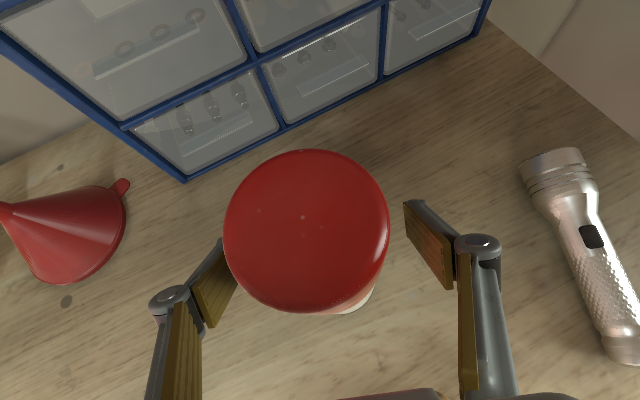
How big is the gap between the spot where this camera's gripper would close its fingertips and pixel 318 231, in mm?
72

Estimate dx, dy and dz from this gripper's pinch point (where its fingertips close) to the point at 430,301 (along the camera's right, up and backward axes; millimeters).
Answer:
(95, -62, -74)

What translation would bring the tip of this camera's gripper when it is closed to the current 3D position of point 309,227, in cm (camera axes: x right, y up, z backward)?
(-0.5, 1.6, 7.0)

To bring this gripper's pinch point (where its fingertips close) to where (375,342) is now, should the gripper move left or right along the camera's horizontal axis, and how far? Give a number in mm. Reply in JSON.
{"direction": "right", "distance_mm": 46}

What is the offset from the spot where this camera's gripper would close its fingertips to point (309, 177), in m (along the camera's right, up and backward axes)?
(-0.006, 0.035, 0.062)

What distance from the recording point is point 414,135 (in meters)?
0.31

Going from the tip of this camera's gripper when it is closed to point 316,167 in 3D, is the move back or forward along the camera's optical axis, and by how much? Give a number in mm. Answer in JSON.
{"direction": "back", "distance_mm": 61}

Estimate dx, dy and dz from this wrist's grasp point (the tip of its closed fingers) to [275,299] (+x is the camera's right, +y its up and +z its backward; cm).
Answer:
(-1.6, -0.7, 7.7)

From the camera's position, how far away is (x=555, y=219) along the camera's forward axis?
23.4 centimetres

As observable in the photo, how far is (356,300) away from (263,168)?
66mm

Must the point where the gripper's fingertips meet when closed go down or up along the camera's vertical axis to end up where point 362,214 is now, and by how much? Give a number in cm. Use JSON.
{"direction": "up", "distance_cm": 2.1}

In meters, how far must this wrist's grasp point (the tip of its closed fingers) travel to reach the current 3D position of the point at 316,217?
0.07

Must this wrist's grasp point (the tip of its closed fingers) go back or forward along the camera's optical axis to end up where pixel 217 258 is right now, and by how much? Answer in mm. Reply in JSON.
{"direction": "back", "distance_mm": 19}

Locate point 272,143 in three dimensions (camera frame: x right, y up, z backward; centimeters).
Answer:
(-5.6, 6.7, -33.1)

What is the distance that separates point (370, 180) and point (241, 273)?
0.187 ft

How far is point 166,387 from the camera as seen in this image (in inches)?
3.11

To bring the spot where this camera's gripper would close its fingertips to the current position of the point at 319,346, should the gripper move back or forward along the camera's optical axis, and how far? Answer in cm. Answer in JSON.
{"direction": "forward", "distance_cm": 7.4}

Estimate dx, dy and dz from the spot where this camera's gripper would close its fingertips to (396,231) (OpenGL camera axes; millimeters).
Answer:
(72, -5, -101)

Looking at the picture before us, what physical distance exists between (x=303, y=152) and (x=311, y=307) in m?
0.06

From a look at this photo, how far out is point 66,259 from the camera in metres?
0.28
